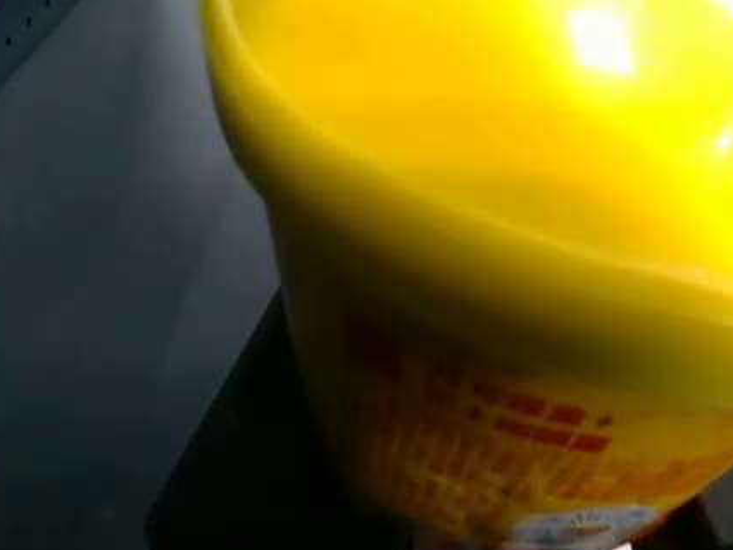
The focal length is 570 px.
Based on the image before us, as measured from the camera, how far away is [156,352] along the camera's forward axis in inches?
9.84

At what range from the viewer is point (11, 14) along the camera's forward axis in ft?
1.230

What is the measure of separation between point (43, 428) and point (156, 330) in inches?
2.16

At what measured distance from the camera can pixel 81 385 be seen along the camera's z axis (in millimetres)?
240

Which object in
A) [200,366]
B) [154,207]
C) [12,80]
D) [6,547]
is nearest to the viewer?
[6,547]

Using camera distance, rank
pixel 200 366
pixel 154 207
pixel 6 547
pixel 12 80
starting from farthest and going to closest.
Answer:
pixel 12 80 → pixel 154 207 → pixel 200 366 → pixel 6 547

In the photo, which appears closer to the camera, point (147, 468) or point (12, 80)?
point (147, 468)

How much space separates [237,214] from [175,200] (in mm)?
34

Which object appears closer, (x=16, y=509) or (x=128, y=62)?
(x=16, y=509)

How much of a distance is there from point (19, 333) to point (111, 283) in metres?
0.040

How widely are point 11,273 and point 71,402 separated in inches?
3.03

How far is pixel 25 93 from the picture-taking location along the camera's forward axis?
13.95 inches

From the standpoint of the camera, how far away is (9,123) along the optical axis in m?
0.337

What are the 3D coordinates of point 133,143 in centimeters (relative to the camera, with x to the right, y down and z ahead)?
(-12.9, -7.3, 32.9)

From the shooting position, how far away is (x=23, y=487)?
0.217 meters

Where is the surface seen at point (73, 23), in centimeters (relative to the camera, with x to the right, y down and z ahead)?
(-19.8, -17.2, 40.5)

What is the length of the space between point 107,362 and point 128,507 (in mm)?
62

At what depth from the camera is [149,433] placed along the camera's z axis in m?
0.230

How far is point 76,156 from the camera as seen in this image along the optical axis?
0.322 meters

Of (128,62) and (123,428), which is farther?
(128,62)

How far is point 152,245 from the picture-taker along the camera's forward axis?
28.5 centimetres

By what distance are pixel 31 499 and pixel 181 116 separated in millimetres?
219

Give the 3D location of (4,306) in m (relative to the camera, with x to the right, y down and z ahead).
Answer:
(-0.156, 0.014, 0.261)
